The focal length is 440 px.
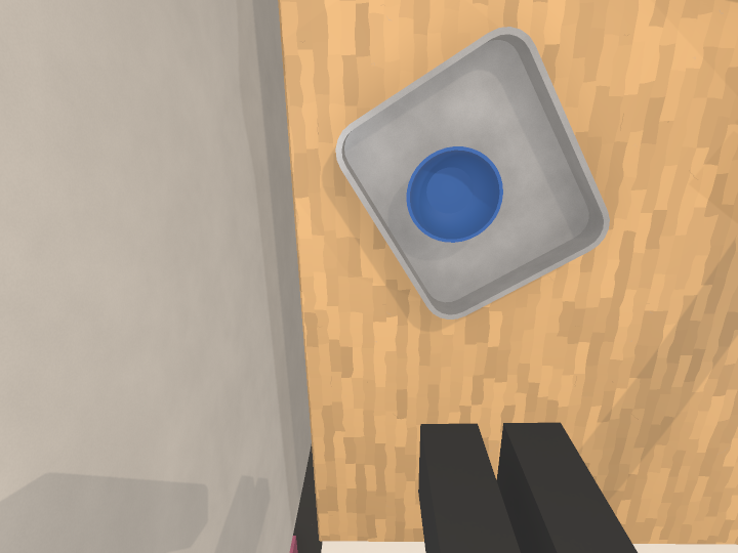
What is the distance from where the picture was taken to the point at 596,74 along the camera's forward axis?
0.371 meters

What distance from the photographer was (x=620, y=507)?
0.540 meters

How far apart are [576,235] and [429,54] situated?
0.693ft

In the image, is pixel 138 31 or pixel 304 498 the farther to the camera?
pixel 304 498

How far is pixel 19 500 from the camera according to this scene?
0.476 feet

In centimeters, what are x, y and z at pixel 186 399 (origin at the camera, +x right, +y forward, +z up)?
(-11.2, 27.0, -7.5)

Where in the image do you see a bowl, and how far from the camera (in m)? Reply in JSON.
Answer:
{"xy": [454, 194], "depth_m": 0.402}

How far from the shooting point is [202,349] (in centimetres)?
29.5

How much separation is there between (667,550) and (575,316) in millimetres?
487

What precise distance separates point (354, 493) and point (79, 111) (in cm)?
50.2

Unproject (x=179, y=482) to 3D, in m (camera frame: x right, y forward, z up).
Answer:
(-0.111, 0.261, -0.122)

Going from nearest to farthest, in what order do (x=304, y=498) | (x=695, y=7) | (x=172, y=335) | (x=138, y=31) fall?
(x=138, y=31) < (x=172, y=335) < (x=695, y=7) < (x=304, y=498)

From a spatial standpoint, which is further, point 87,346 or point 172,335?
point 172,335

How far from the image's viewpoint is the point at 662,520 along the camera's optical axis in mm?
546

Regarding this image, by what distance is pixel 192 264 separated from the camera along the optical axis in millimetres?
280

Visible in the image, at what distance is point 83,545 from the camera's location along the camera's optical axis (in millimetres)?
176

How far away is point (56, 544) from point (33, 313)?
8.6 cm

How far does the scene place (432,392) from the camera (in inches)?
19.16

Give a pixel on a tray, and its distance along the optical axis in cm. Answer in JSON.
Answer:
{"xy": [525, 150], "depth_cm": 39.1}
